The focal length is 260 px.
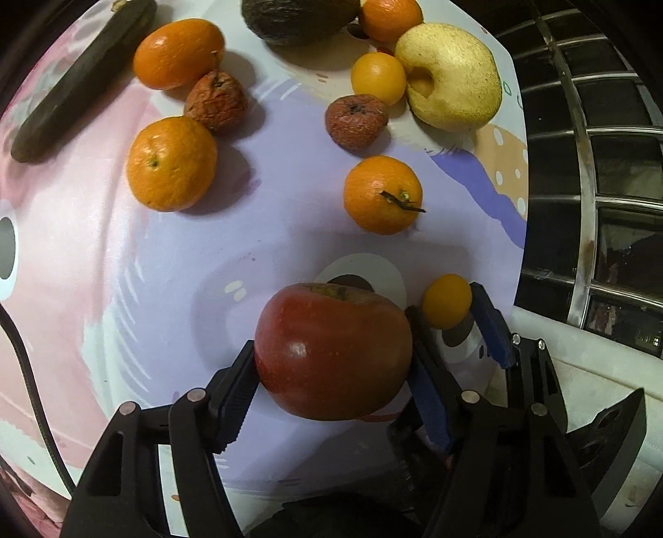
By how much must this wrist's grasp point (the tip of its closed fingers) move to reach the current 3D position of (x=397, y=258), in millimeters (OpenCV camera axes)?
(41, -48, 21)

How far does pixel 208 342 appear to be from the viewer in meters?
0.120

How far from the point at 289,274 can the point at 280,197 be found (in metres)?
0.039

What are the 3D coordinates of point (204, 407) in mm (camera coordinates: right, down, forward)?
(-41, 41, 68)

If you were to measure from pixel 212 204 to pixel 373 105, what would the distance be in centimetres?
9.2

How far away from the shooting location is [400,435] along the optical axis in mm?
106

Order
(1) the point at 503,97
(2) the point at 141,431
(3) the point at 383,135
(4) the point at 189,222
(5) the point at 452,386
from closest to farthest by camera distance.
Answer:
(2) the point at 141,431
(5) the point at 452,386
(4) the point at 189,222
(3) the point at 383,135
(1) the point at 503,97

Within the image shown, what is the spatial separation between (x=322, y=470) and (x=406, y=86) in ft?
0.923

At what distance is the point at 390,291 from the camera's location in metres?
0.153

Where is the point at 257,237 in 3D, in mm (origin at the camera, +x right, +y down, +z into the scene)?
(-36, -21, 120)

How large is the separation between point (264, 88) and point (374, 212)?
0.299ft

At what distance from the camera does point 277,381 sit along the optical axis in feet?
0.275

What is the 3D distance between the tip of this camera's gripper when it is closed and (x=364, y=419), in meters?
0.080

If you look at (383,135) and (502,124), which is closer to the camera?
(383,135)

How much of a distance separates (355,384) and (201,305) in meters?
0.085

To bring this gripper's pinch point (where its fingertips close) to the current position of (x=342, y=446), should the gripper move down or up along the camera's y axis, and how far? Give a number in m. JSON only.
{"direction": "down", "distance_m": 0.092}

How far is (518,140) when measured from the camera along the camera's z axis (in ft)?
0.607

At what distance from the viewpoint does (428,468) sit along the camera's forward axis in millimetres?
94

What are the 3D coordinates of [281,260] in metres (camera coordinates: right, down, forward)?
(-0.025, -0.010, 0.127)

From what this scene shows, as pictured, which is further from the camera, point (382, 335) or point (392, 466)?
point (392, 466)

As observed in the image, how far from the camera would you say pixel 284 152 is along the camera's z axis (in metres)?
0.117

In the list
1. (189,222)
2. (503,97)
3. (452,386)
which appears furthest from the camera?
(503,97)

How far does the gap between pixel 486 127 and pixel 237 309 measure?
242 mm

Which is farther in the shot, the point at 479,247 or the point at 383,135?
the point at 479,247

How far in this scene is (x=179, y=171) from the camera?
7.5cm

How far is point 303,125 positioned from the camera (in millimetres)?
117

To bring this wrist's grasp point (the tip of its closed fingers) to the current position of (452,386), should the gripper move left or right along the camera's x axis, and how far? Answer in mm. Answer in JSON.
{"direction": "right", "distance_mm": 44}
